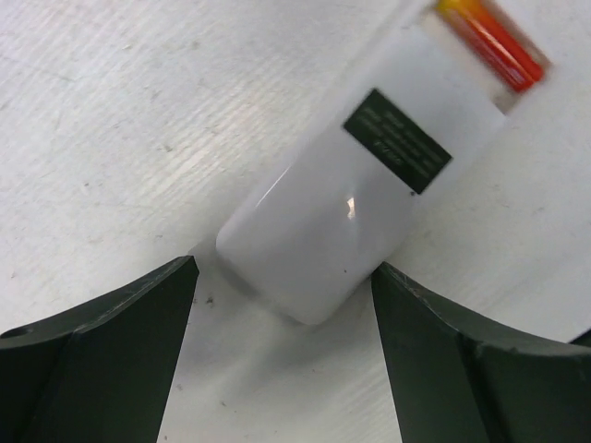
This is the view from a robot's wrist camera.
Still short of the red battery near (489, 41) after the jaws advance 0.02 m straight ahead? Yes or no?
yes
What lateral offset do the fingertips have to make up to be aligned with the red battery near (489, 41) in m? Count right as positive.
0.071
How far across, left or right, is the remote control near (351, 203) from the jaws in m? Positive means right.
0.025
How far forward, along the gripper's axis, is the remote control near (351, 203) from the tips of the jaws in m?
0.006
